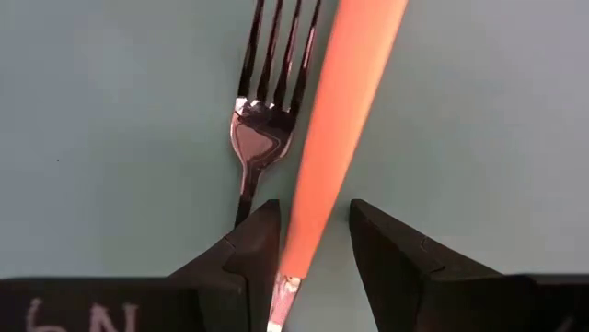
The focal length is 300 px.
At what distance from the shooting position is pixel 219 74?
103mm

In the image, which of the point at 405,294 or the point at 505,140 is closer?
the point at 405,294

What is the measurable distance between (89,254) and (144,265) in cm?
2.1

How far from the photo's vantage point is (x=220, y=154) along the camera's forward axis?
10.8 cm

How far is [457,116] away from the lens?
0.108 meters

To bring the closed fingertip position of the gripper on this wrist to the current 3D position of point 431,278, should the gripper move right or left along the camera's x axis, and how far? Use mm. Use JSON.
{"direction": "right", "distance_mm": 17}

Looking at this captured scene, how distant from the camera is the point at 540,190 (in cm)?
11.3

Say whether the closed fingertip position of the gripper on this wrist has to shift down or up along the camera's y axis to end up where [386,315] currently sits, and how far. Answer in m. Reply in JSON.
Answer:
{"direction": "down", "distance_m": 0.023}

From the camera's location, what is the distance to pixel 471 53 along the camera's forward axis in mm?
104

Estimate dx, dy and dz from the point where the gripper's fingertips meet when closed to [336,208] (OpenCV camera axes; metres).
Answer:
(0.006, -0.001, 0.003)

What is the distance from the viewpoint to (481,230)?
11.5cm

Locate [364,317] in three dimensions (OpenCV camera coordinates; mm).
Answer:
(29, 62, 120)

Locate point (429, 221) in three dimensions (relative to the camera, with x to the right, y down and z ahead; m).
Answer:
(0.052, 0.023, 0.114)

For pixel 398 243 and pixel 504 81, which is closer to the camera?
pixel 398 243

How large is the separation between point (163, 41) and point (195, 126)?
3.0 centimetres

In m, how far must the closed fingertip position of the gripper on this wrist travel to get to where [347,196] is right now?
0.012

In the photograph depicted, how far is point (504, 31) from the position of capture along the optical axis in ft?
0.338

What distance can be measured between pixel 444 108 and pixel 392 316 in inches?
2.86

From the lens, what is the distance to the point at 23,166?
0.107 m

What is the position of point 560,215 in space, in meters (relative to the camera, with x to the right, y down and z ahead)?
(0.104, 0.020, 0.114)

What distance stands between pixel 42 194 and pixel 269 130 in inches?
3.42

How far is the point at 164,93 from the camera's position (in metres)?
0.104

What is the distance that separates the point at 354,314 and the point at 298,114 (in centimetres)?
8.2

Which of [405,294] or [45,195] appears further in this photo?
[45,195]
